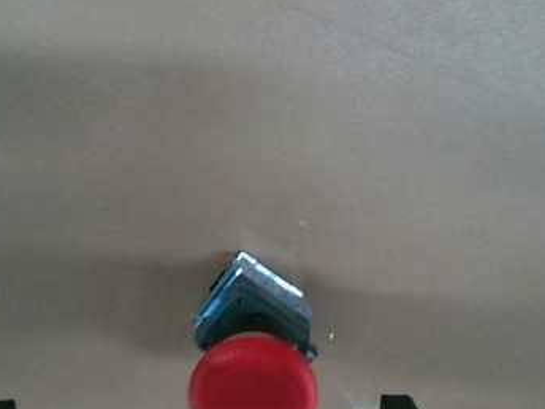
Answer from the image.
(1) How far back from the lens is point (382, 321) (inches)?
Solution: Point (382, 321) appears at a camera distance of 10.3 inches.
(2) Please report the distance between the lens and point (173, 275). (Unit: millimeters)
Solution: From the lens, point (173, 275) is about 253 millimeters away.
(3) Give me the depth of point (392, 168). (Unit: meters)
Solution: The range from the camera to point (392, 168) is 0.245 meters.
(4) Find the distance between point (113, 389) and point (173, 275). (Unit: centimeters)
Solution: The distance separating point (113, 389) and point (173, 275) is roughly 5.9 centimeters.
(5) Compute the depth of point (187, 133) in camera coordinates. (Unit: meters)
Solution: Point (187, 133) appears at a camera distance of 0.238 meters.
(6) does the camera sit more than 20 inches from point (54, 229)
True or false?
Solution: false
